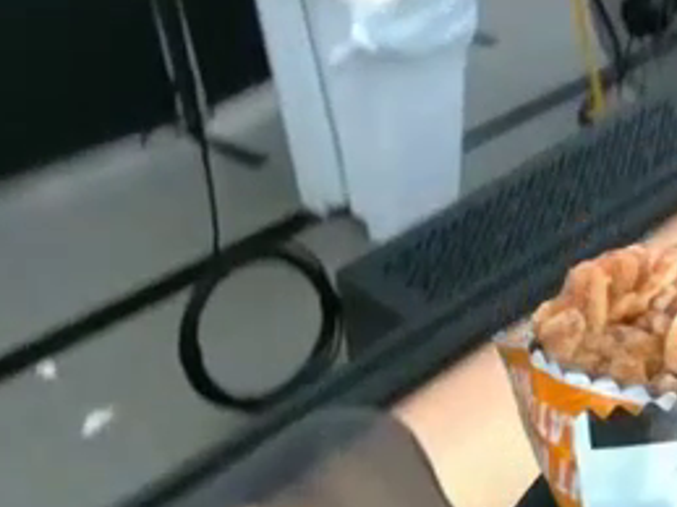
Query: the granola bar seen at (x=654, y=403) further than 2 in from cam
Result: yes
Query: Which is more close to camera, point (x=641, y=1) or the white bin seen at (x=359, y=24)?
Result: the white bin seen at (x=359, y=24)
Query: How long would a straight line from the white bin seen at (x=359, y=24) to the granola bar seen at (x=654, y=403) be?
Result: 1408 mm
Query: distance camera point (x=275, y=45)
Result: 1651 mm
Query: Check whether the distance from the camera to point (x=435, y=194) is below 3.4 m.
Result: yes
